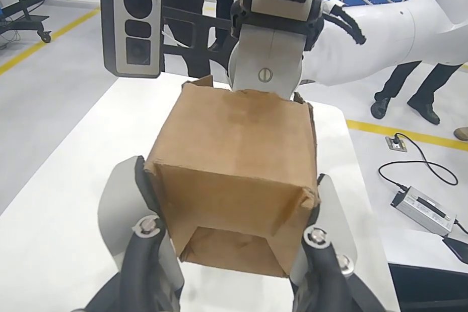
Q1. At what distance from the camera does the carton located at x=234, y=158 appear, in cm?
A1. Approx. 10.7 centimetres

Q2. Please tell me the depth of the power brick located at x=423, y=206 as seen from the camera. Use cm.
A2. Approx. 114.6 centimetres

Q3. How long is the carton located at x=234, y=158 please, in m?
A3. Approx. 0.103 metres

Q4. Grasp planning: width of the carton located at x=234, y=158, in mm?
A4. Approx. 73 millimetres

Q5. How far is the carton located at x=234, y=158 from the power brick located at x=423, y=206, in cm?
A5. Approx. 139.8 centimetres

